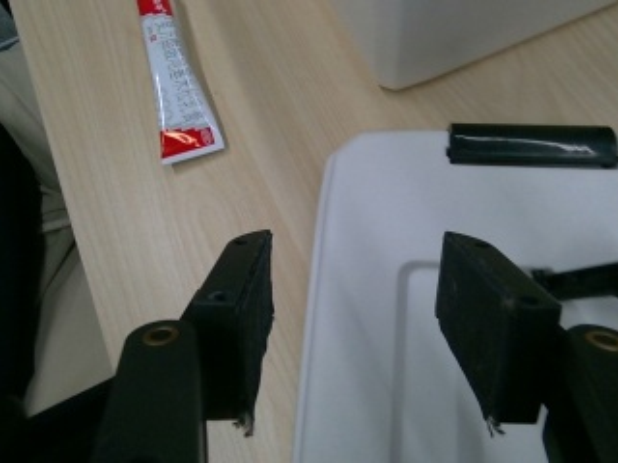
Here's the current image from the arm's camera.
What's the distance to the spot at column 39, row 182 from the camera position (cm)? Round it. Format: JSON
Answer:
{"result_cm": 36}
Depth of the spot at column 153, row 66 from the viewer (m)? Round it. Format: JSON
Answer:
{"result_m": 0.23}
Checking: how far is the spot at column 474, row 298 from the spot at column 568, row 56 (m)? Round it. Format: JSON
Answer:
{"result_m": 0.20}
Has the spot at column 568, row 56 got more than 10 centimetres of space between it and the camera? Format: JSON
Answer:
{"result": true}
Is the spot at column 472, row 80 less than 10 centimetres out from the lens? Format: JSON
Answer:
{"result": false}
